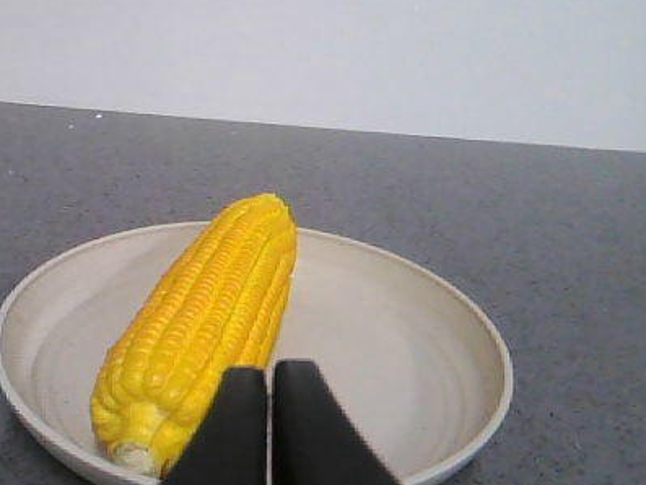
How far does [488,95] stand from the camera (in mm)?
678

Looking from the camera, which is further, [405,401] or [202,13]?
[202,13]

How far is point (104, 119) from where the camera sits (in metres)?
0.585

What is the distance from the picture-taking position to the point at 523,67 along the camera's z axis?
67.0cm

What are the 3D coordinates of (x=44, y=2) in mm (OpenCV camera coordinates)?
(-219, -190, 617)

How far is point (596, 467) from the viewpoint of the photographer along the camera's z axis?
302 millimetres

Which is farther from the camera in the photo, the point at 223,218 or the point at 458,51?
the point at 458,51

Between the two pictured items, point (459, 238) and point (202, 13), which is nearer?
point (459, 238)

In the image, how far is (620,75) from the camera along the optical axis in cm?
67.9

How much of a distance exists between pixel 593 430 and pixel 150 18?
46.4 cm

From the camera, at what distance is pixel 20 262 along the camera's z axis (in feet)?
1.248

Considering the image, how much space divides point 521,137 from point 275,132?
0.726ft

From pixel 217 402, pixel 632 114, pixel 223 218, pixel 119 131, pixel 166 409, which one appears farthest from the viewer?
pixel 632 114

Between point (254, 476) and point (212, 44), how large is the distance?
59.2 centimetres

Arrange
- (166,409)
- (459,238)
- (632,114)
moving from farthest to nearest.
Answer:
(632,114) > (459,238) > (166,409)

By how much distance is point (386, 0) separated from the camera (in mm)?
638

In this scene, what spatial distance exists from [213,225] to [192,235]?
0.210ft

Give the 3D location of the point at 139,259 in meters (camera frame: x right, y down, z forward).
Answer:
(-0.085, 0.008, 0.367)

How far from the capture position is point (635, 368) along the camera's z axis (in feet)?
1.209

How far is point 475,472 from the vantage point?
0.950 ft

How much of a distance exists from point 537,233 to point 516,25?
23.3cm

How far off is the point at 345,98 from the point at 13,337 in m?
0.433

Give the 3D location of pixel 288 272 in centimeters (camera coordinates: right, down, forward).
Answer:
(-1.4, 1.2, 33.5)
